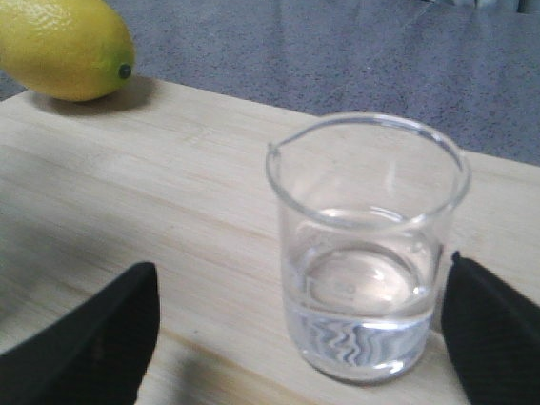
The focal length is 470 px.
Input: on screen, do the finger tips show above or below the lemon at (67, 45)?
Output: below
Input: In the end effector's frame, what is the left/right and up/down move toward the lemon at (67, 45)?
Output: 12.2 centimetres left / 4.4 centimetres up
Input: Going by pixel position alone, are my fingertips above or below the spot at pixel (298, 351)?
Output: above
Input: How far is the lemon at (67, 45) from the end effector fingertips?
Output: 19.8 centimetres
